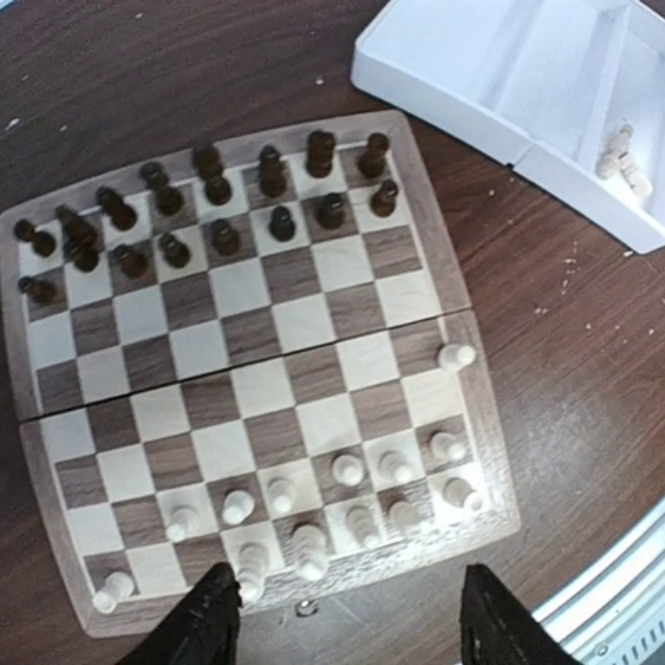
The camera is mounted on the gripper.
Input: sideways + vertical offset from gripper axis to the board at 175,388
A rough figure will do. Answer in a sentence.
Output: Aligning the claw with the board at 175,388 in the gripper frame takes 100 millimeters left and 38 millimeters down.
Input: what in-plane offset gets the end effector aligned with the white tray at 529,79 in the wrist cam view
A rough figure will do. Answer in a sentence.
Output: The end effector points straight at the white tray at 529,79 after shifting 149 millimeters right and 155 millimeters up.
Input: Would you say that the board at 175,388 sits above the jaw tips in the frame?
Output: Yes.
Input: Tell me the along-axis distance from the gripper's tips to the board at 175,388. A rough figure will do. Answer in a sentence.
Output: Projected onto the approach axis, the distance from the fingertips to the board at 175,388 comes to 155 millimeters.
